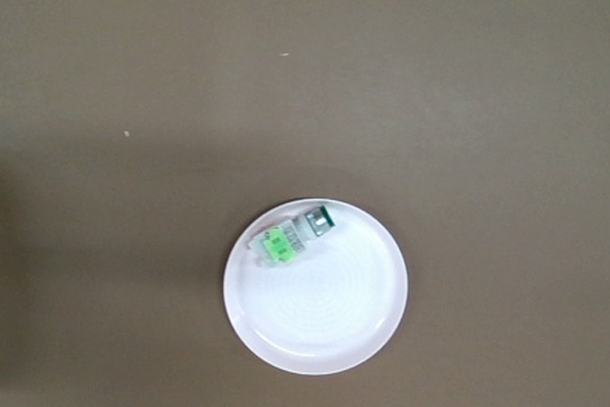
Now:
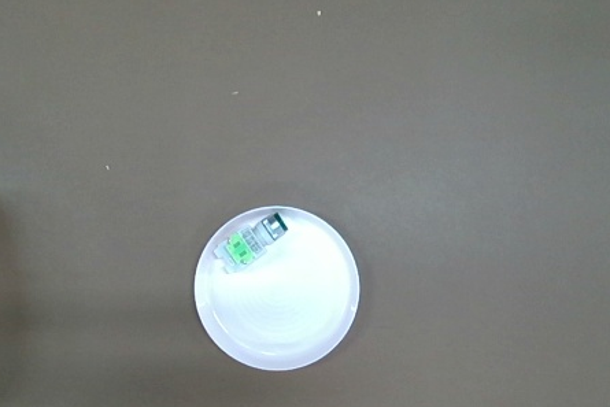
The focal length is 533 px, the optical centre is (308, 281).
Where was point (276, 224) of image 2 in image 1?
[322, 219]
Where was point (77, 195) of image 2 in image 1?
[89, 163]
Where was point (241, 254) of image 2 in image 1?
[281, 251]
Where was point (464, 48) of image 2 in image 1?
[564, 24]
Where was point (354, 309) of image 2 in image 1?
[398, 316]
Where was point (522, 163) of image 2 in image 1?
[606, 170]
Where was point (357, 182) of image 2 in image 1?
[416, 176]
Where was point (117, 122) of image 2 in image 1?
[139, 78]
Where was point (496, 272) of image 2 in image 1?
[555, 286]
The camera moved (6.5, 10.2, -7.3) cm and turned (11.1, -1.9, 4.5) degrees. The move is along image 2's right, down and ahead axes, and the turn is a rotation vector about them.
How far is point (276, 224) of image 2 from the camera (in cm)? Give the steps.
Same point in image 1: (322, 219)
Lens distortion: small
Without the rotation = (322, 219) rotated by (-11.1, 1.9, -4.5) degrees = (339, 321)
Parallax in y = 321 - 224 = 97 px
Pixels from centre = 321 - 281 = 40 px
Depth = (focal length × move down - pixels from centre × move ahead) / parallax = (533 × 10.2 - 40 × (-7.3)) / 97 = (5436.6 - (-292)) / 97 = 5728.6 / 97 = 59.1 cm
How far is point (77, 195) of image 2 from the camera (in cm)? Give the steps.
Same point in image 1: (89, 163)
Lens distortion: small
Without the rotation = (89, 163) rotated by (-11.1, 1.9, -4.5) degrees = (109, 285)
Parallax in y = 285 - 195 = 90 px
Pixels from centre = 285 - 281 = 4 px
Depth = (focal length × move down - pixels from centre × move ahead) / parallax = (533 × 10.2 - 4 × (-7.3)) / 90 = (5436.6 - (-29.2)) / 90 = 5465.8 / 90 = 60.7 cm
